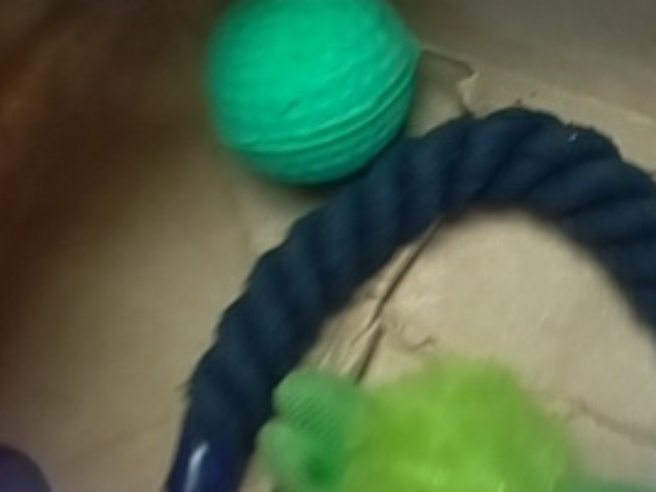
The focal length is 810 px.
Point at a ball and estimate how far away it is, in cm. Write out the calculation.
Pixel: (314, 57)
Endpoints: (209, 75), (414, 75)
Size in the image = 414 - 209 = 205 px
Physical size ≈ 3.8 cm
Depth = focal length · physical size / size in the image = 810 · 3.8 / 205 = 15.0 cm
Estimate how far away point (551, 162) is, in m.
0.151
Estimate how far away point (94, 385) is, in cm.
17.0
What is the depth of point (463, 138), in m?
0.152
